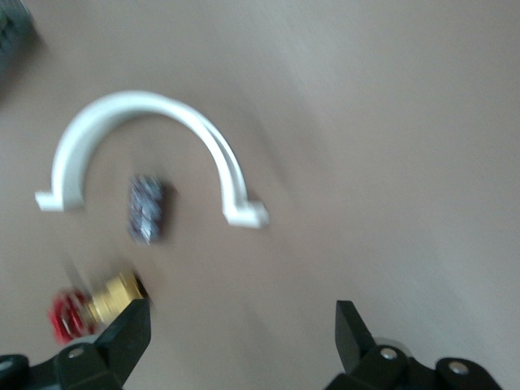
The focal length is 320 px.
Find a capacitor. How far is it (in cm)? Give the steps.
Pixel: (146, 208)
Edge pixels: (143, 241), (148, 176)
Size in the image = √((148 - 143)² + (241 - 176)²) = 65 px
Actual size ≈ 5.2 cm
Distance = focal length · actual size / size in the image = 320 · 5.2 / 65 = 25.6 cm
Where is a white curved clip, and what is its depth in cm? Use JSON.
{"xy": [135, 102], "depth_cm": 24.4}
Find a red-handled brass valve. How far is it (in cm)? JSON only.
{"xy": [93, 308], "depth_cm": 27.2}
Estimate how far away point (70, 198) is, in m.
0.277
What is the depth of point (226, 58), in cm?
24.1
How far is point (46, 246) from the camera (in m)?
0.307
